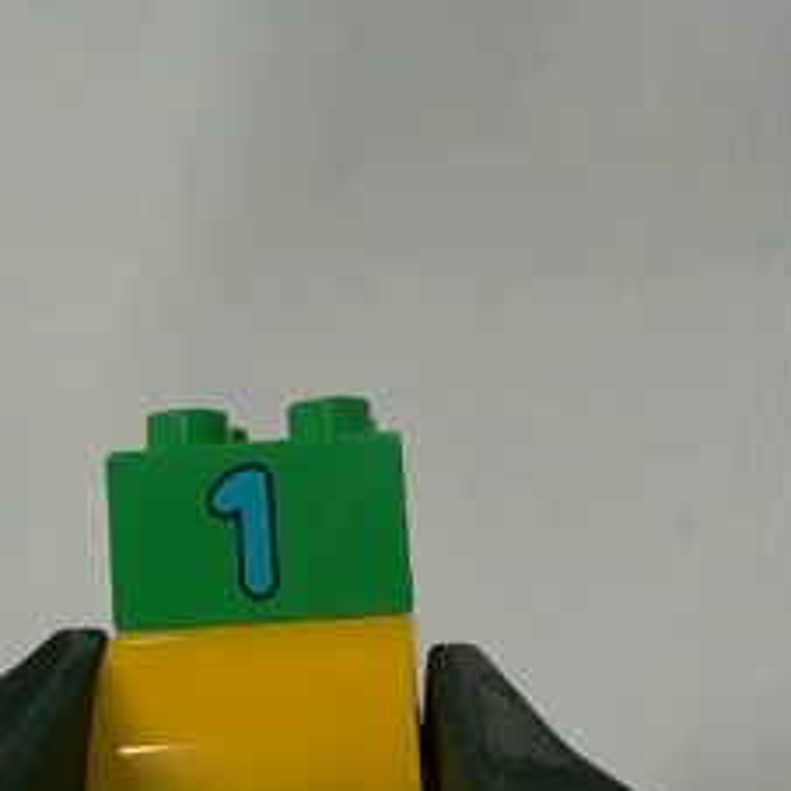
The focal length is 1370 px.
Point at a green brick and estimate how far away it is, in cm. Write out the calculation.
Position in the image: (225, 526)
Edge pixels: (110, 523), (404, 503)
Apparent span = sqrt((404 - 110)^2 + (523 - 503)^2) = 295 px
Real span ≈ 3.1 cm
Distance from the camera = focal length * real span / apparent span = 1370 * 3.1 / 295 = 14.4 cm
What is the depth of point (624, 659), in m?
0.33
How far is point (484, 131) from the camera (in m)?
0.38
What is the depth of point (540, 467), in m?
0.36
